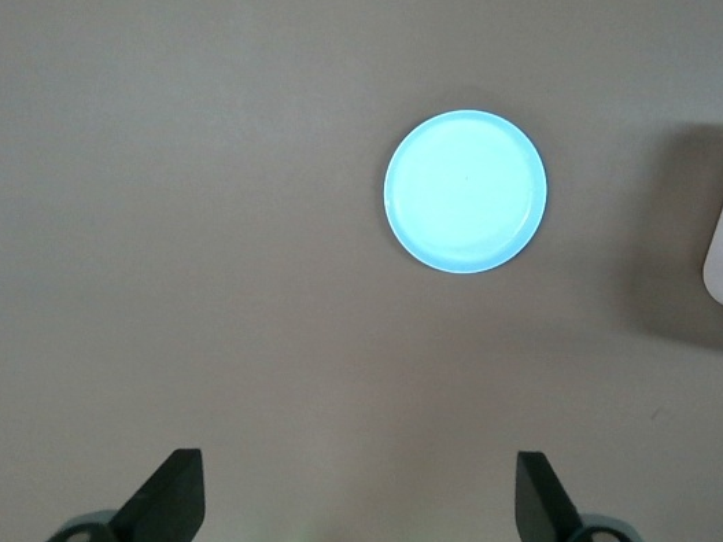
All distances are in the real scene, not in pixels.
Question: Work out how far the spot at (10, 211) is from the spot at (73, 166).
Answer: 10.3cm

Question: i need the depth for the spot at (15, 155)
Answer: 66.7cm

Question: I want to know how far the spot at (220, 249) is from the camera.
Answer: 66.4cm

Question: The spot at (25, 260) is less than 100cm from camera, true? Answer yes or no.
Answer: yes

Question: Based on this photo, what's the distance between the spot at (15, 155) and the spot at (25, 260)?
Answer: 12.8cm

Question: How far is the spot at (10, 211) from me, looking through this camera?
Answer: 68.1cm

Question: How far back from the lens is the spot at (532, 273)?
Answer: 63.1cm

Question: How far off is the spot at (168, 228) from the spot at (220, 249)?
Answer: 6.8cm

